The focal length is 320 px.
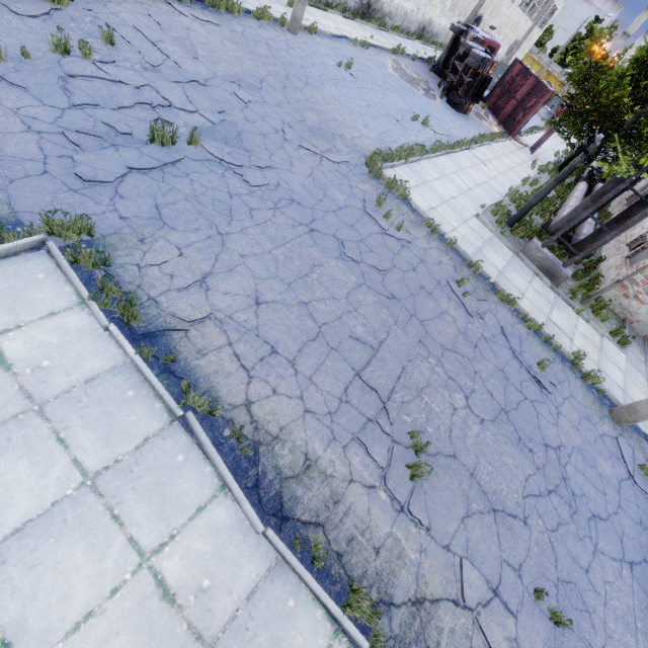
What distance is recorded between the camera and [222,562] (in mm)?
3471

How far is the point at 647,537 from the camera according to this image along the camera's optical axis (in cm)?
666

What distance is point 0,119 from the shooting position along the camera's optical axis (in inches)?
206

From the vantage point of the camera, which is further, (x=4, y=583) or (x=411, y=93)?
(x=411, y=93)

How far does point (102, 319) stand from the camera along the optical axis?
4.12m

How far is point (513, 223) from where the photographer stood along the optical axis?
12.8 meters

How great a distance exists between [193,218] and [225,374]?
310 centimetres

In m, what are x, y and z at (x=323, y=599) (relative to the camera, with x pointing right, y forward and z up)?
(-0.01, 3.56, -3.04)

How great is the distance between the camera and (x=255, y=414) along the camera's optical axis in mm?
4477

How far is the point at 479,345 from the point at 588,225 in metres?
10.4

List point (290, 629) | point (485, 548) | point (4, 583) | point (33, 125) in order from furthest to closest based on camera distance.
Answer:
point (33, 125) > point (485, 548) > point (290, 629) > point (4, 583)

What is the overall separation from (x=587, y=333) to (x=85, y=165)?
1414 cm

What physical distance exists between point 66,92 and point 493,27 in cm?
2796

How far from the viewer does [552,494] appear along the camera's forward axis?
613 cm

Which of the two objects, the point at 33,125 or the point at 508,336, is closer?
the point at 33,125

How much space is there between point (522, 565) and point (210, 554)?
4.77 meters

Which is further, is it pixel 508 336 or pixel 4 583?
pixel 508 336

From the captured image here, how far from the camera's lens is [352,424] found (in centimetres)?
506

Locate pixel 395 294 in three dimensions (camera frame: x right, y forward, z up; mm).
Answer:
(1615, 7332, 676)

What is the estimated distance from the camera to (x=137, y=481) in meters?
3.52

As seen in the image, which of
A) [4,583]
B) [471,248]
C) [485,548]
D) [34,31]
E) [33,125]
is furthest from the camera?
[471,248]

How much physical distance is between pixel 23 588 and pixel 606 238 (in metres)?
14.7

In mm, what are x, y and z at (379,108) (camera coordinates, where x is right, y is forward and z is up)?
(2342, 13750, 9131)
